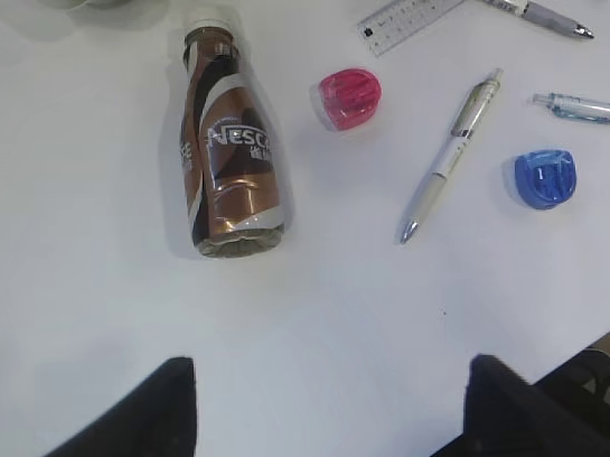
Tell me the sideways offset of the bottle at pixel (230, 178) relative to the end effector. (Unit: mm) 58 mm left
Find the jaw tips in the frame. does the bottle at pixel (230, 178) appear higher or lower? higher
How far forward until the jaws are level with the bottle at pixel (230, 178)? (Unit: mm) 220 mm
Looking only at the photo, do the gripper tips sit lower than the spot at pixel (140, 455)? no
